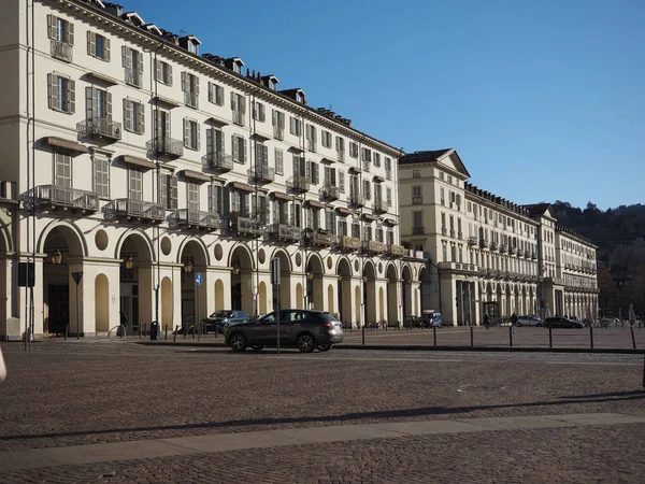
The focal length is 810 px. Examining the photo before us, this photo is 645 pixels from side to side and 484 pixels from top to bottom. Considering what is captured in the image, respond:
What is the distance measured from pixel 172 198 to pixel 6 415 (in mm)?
39039

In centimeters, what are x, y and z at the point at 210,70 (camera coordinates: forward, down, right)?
(5384, -1145, -750)

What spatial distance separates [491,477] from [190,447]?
336 cm

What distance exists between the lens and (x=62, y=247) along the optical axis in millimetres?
50688

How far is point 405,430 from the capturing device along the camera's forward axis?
10.0 meters

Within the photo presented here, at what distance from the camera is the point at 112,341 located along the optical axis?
39250 millimetres

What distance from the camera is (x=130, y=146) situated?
4656 centimetres

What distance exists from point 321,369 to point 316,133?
49.6 m

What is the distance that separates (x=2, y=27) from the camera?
3991 centimetres

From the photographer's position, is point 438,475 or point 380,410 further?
point 380,410

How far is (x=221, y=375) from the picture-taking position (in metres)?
18.3

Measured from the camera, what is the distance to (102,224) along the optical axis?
4384cm

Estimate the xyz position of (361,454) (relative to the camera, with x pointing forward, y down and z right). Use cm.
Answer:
(843, 222, 41)

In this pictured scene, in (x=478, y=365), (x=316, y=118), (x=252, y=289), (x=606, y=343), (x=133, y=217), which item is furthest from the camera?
(x=316, y=118)

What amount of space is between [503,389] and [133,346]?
22766 mm

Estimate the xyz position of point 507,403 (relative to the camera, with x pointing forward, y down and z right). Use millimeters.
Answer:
(12688, 2545, 2917)

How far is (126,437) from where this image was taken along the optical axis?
9617 mm

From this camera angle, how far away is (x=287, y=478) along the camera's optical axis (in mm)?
7219

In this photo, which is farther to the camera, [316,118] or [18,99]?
[316,118]

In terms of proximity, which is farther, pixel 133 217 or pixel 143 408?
pixel 133 217

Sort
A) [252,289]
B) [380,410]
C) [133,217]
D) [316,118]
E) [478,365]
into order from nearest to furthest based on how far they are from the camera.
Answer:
[380,410] → [478,365] → [133,217] → [252,289] → [316,118]

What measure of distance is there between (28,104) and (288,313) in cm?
1918

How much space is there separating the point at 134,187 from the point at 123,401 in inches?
1372
